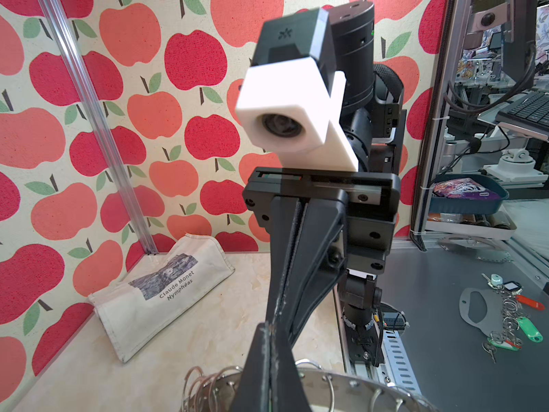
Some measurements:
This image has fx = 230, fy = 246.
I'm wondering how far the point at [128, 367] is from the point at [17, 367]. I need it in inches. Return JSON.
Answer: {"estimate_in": 10.2}
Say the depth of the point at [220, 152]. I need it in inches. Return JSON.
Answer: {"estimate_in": 29.9}
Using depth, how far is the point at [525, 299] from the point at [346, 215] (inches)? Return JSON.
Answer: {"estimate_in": 29.2}
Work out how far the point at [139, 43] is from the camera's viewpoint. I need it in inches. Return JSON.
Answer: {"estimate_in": 25.4}
